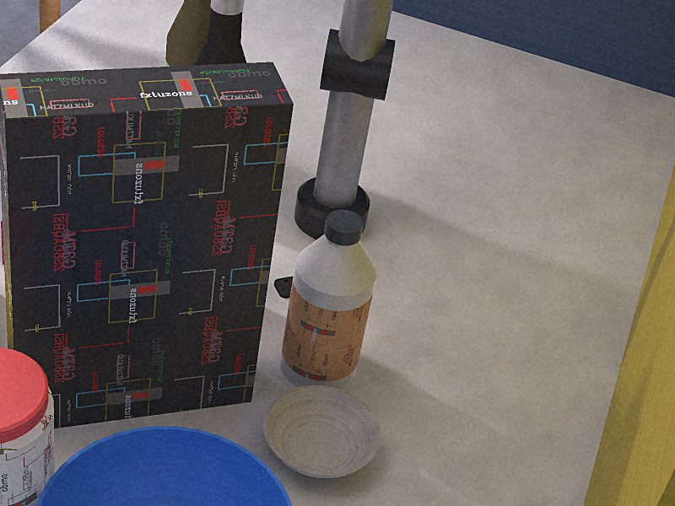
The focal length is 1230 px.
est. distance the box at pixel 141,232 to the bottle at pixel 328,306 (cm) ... 18.5
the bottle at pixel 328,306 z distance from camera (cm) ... 99.6
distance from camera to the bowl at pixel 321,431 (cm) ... 102.3
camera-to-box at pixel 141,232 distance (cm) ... 88.2
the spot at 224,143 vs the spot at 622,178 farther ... spot at 622,178
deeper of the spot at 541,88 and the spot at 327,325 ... spot at 541,88
